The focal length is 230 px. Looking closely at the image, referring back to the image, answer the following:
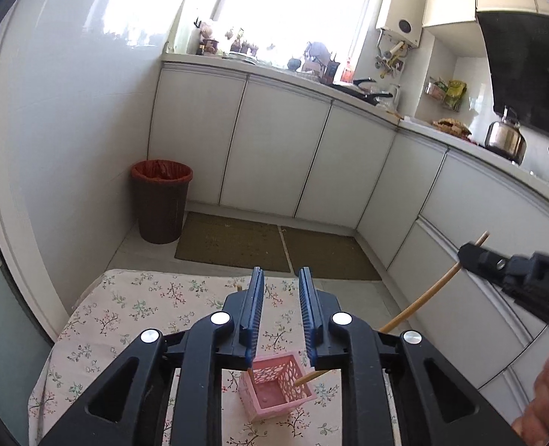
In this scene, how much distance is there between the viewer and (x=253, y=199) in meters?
1.176

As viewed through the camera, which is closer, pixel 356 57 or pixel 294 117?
pixel 294 117

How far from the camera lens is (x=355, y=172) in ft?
3.784

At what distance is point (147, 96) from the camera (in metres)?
0.752

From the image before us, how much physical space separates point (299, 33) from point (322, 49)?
15.02 inches

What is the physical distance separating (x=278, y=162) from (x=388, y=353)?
107.2 centimetres

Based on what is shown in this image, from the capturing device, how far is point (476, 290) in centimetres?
52.7

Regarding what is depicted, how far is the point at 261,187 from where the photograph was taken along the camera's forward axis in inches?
44.97

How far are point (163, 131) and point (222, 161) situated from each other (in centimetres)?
32.3

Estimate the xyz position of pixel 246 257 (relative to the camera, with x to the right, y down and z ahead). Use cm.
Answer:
(-12.2, 15.1, 100.1)

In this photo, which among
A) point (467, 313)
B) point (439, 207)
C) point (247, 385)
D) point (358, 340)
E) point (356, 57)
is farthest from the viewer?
point (356, 57)

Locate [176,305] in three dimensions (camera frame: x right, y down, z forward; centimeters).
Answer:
(-18.8, 15.9, 39.7)

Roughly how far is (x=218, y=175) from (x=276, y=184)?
294mm

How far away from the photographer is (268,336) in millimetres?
400

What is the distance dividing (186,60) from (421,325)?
58.50 inches

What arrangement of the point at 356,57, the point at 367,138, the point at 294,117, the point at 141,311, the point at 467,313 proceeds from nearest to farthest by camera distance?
1. the point at 141,311
2. the point at 467,313
3. the point at 294,117
4. the point at 367,138
5. the point at 356,57

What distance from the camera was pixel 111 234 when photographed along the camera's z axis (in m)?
0.728

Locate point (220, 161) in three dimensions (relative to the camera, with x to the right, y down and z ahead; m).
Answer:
(-0.256, -0.288, 1.044)

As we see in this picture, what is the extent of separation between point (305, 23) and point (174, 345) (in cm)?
189.2

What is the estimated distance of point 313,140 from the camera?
3.424 feet

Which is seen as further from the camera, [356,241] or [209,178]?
[356,241]

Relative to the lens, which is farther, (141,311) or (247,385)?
(141,311)

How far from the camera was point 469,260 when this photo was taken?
118mm
